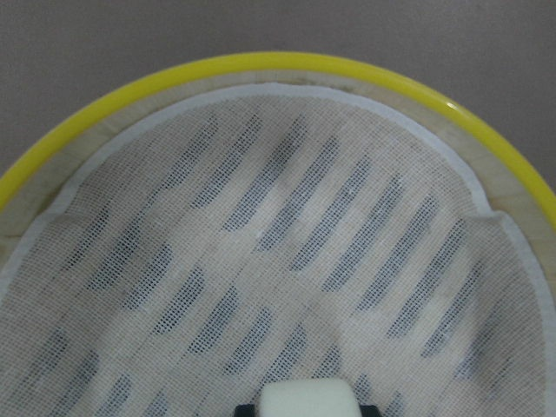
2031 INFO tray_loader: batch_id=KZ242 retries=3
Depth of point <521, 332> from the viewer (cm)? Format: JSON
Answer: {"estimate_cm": 15.7}
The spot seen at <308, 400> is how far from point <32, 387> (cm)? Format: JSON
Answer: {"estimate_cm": 10.0}
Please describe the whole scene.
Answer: A container with a yellow rim sits on a plain grey-brown surface, lined with pale woven cloth printed with blue-grey dashes. A smooth white object pokes into view at the bottom edge, with dark parts on either side of it.
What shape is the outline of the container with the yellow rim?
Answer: Round
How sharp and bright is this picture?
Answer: The picture is rather dim and slightly soft.
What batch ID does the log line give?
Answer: KZ242
